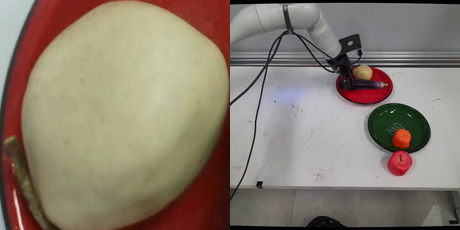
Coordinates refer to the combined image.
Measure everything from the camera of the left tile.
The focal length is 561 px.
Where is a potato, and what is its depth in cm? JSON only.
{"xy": [125, 115], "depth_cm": 19.8}
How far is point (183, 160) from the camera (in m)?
0.212
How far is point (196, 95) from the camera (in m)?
0.204
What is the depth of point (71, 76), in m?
0.206
